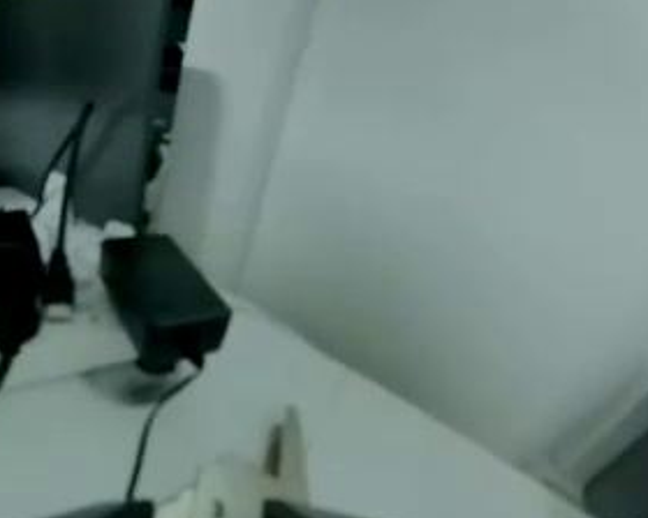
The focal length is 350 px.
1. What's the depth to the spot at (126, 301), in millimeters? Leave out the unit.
161
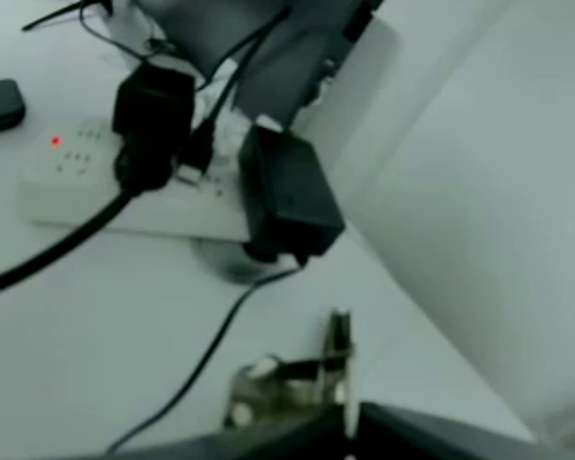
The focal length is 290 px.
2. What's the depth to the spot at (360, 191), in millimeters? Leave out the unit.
361
